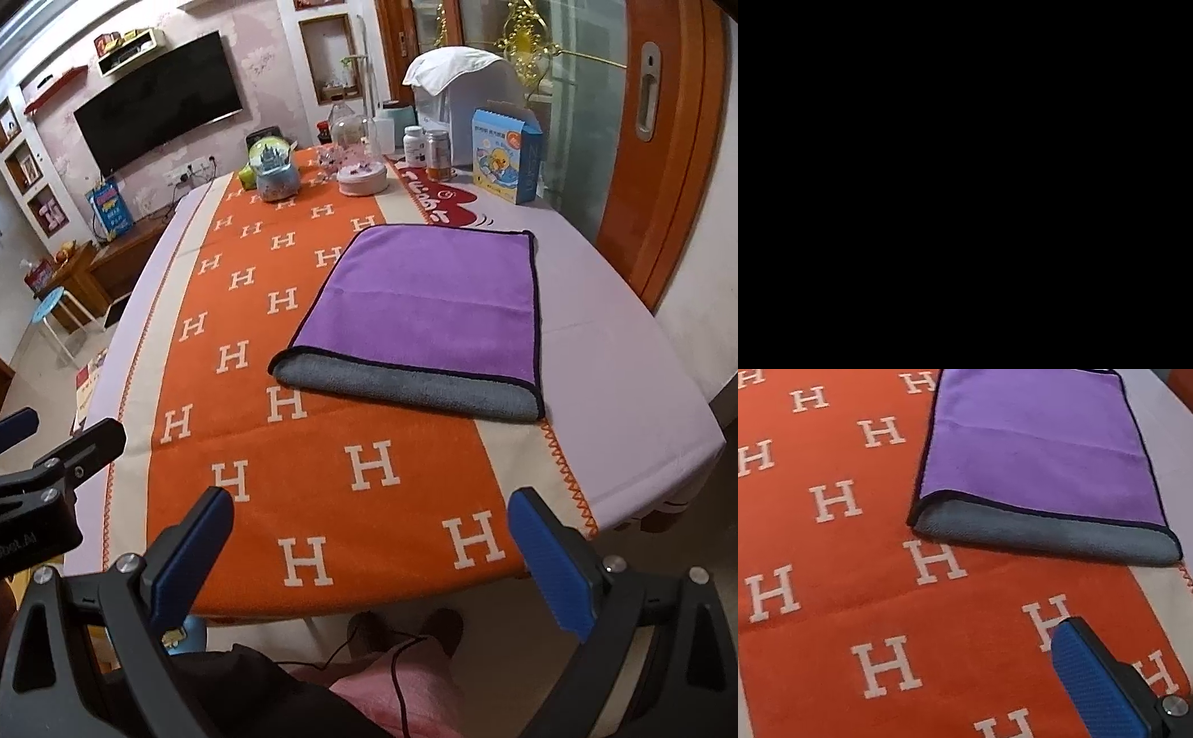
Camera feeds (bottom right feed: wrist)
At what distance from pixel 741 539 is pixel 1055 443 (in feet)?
1.21

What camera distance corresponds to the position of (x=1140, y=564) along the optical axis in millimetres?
393

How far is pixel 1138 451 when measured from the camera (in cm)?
47.8

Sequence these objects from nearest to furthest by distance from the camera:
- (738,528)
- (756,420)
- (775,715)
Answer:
(775,715)
(738,528)
(756,420)

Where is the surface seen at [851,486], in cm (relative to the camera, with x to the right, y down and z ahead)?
(-11.7, -6.9, 38.7)

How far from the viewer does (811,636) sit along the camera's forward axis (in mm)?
306

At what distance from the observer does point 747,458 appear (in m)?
0.39

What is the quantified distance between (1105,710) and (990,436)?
394mm

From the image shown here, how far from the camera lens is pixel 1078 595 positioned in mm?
364

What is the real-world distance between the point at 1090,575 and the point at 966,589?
12.6 centimetres

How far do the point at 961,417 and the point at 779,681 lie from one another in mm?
352

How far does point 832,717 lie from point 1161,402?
639 millimetres

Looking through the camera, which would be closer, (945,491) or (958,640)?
(958,640)

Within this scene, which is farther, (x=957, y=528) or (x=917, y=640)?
(x=957, y=528)

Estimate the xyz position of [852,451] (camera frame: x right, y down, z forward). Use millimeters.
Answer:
(-124, -113, 411)

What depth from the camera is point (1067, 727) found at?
0.30 m

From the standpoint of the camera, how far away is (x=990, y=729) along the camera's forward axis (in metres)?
0.29

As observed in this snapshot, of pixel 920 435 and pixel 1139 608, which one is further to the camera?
pixel 920 435

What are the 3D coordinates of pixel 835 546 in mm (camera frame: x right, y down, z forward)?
(-120, -5, 351)

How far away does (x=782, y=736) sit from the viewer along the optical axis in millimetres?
260

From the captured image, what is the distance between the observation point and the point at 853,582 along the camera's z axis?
13.20 inches

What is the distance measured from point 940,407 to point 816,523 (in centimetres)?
21.4

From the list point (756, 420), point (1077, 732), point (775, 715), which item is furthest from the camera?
point (756, 420)
